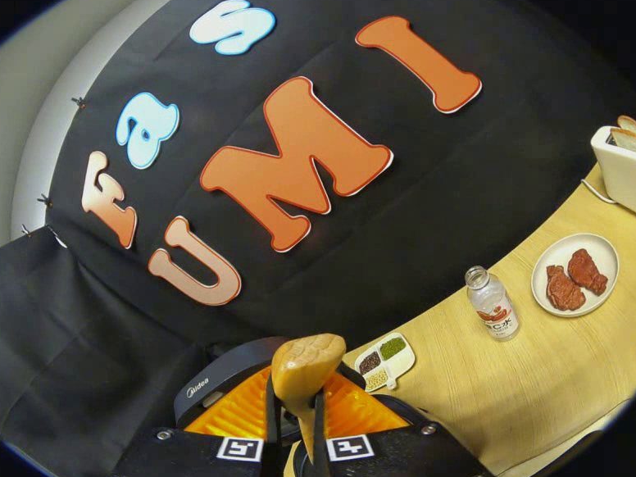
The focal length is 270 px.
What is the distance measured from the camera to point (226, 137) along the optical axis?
0.537 metres

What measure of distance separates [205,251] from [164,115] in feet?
1.448

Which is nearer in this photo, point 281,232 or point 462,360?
point 462,360

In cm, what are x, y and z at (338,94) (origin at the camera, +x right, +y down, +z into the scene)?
(5.2, -34.4, 47.7)

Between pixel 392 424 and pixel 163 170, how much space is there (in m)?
0.732

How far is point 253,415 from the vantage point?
8.0 centimetres

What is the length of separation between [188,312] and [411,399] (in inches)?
30.58

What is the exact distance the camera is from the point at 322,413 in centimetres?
8.7

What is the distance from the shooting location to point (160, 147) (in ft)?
1.843

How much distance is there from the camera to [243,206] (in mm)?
596

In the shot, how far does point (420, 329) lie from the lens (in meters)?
0.595

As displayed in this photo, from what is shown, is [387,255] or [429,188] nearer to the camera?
[429,188]

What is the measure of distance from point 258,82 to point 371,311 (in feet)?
2.335

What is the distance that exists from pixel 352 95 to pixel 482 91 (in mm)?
319

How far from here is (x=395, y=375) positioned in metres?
0.504

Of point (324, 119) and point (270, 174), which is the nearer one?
point (324, 119)

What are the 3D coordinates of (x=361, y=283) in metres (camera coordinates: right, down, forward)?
(0.111, 0.128, 0.657)

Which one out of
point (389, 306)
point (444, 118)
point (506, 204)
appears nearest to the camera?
point (444, 118)

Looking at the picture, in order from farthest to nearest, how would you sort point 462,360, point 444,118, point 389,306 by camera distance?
point 389,306 → point 444,118 → point 462,360

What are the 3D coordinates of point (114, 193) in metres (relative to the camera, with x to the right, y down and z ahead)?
(-0.636, -0.171, 0.636)

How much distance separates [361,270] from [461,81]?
0.585m

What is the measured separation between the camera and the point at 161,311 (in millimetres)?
826

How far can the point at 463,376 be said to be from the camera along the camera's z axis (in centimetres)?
37.9
